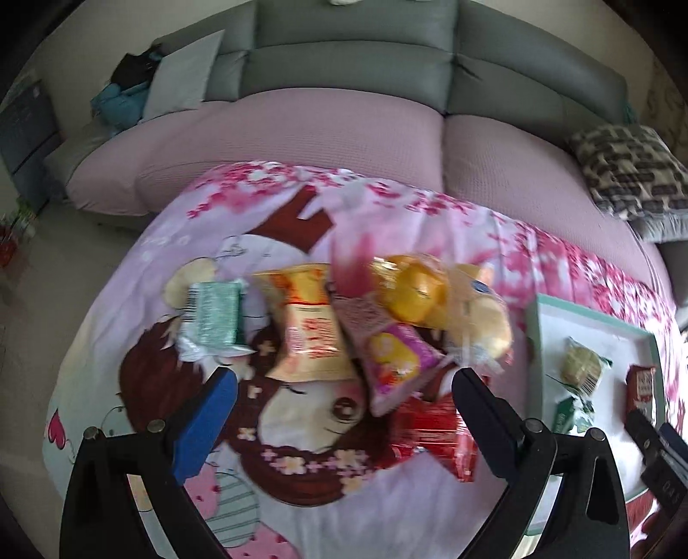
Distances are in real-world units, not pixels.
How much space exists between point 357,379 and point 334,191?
0.785 ft

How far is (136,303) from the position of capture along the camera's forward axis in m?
0.232

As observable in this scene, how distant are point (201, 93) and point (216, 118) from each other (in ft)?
1.317

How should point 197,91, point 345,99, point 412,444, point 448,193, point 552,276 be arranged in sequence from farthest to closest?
1. point 197,91
2. point 345,99
3. point 448,193
4. point 552,276
5. point 412,444

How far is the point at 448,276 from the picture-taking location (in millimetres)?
189

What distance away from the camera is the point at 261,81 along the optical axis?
714mm

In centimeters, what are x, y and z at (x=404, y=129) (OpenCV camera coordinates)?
(13.6, -36.4, 48.4)

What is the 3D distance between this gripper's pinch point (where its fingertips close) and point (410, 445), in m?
0.077

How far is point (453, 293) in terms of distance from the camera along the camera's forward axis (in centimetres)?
18.2

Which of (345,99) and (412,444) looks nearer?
(412,444)

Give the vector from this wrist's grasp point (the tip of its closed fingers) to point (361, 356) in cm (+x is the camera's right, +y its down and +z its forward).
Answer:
(1.4, 1.0, 6.2)

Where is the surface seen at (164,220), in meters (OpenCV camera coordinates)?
(-0.252, -0.107, 0.302)

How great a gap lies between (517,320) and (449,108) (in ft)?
2.605

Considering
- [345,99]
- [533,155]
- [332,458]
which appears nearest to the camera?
[332,458]

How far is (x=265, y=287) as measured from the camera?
0.713 feet

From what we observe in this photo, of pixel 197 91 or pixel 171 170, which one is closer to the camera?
pixel 171 170

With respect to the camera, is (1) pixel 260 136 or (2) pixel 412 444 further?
(1) pixel 260 136

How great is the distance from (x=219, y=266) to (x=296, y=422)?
0.172 m

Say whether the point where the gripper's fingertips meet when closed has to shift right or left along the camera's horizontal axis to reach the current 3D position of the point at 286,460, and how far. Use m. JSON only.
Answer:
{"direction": "left", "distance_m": 0.043}

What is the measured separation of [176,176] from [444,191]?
1.866 ft

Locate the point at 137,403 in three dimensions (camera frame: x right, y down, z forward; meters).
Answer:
(-0.191, 0.099, 0.175)

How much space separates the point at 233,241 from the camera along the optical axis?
27.2 cm

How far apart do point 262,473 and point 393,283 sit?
17.5 cm

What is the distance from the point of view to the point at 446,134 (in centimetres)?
57.7

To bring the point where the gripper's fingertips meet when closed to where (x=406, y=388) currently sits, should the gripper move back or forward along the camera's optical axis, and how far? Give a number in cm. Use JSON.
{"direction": "forward", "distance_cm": 4.0}

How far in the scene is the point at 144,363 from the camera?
197 millimetres

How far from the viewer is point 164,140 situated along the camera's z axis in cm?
55.7
